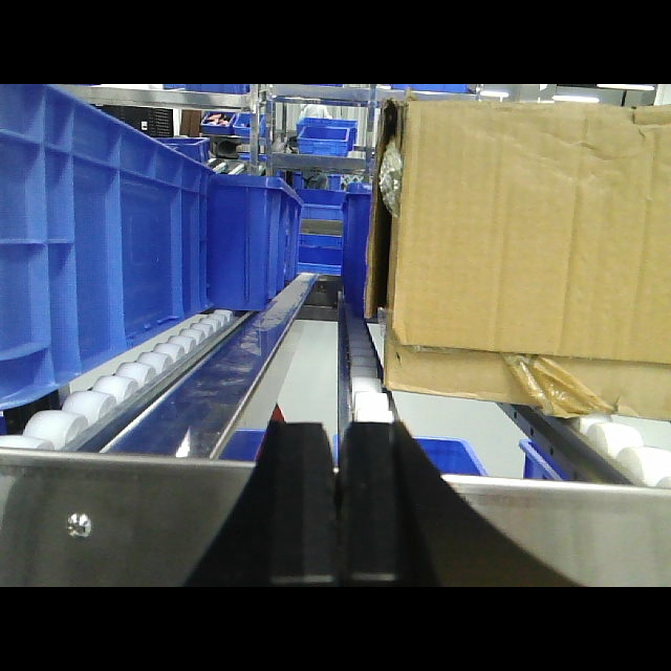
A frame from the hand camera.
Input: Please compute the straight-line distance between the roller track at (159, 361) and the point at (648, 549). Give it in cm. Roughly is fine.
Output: About 35cm apart.
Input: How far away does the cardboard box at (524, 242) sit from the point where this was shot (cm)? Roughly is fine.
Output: The cardboard box at (524, 242) sits about 33cm away.
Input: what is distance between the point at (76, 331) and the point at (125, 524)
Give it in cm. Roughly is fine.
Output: ~16cm
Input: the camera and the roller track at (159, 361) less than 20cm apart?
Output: no
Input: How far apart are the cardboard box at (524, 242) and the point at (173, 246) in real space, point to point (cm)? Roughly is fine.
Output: They're about 32cm apart.
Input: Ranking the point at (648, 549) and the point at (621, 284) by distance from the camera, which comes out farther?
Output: My answer is the point at (621, 284).
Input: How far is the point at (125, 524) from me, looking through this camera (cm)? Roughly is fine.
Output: About 20cm from the camera.
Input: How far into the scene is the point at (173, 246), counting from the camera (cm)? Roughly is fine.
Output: The depth is 50cm.
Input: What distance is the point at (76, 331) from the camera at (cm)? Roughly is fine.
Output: Approximately 32cm.
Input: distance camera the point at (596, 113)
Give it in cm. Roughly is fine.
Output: Roughly 32cm.
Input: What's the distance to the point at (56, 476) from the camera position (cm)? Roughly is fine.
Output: About 20cm from the camera.
